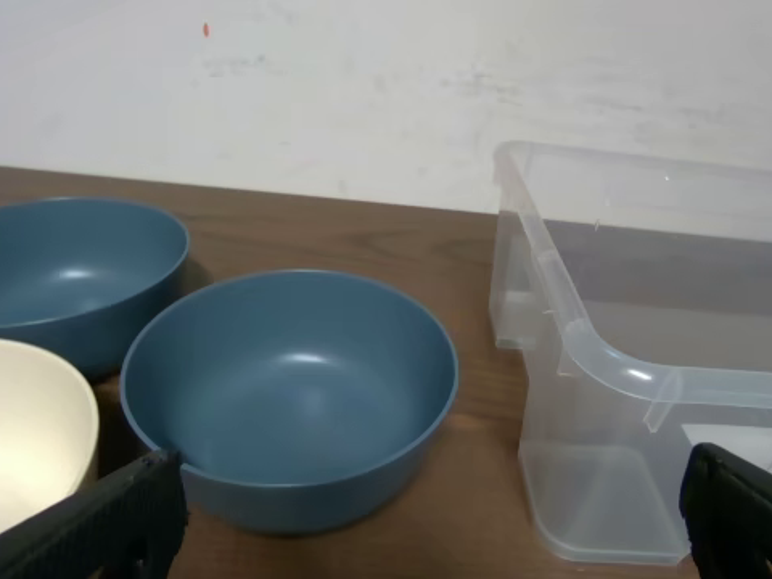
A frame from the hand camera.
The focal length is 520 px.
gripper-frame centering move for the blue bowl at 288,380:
left by 3 inches and down by 5 inches
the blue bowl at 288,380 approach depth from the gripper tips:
8 inches
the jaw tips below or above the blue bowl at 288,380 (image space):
below
